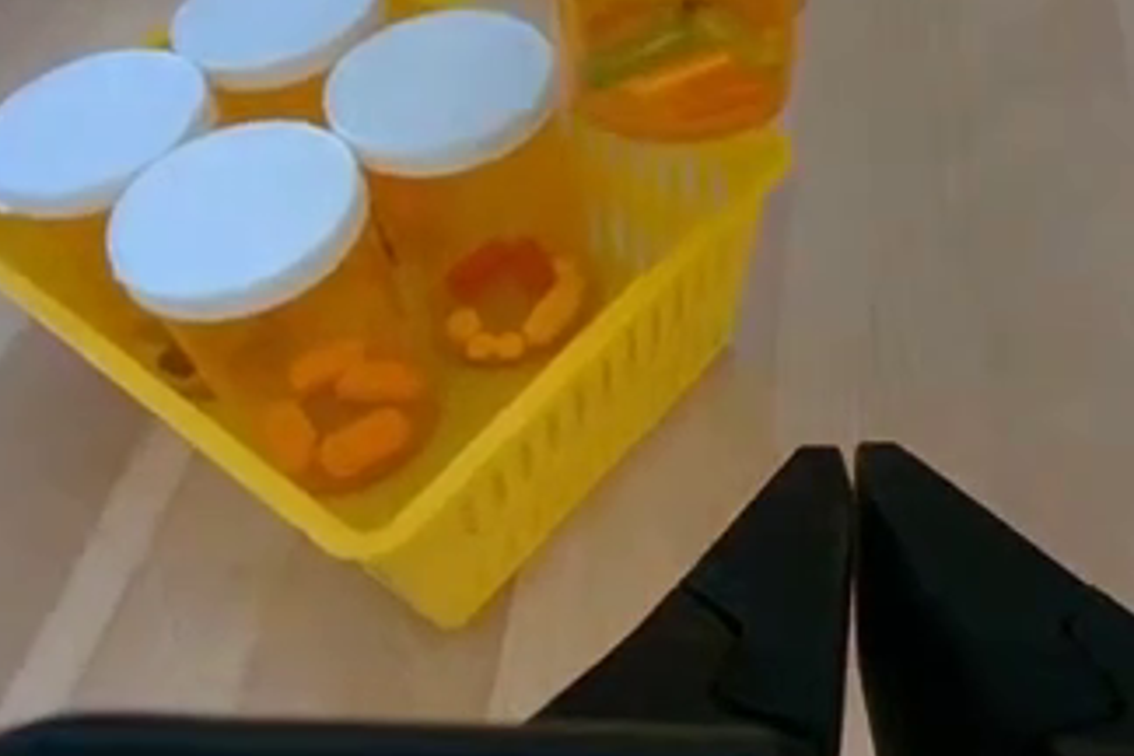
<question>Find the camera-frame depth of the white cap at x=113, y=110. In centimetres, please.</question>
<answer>The camera is 22.2 centimetres from the white cap at x=113, y=110.</answer>
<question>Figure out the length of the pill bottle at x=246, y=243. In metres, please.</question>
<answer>Around 0.075 metres, longest side.</answer>
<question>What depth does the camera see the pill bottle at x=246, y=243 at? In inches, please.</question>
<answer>7.6 inches, roughly.</answer>
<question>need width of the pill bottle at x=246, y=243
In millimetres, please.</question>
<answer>Best guess: 39 millimetres.</answer>
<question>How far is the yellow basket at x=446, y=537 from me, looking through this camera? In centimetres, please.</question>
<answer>18.4 centimetres from the camera.</answer>
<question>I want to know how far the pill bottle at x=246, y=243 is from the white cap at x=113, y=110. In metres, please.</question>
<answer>It comes to 0.055 metres.</answer>
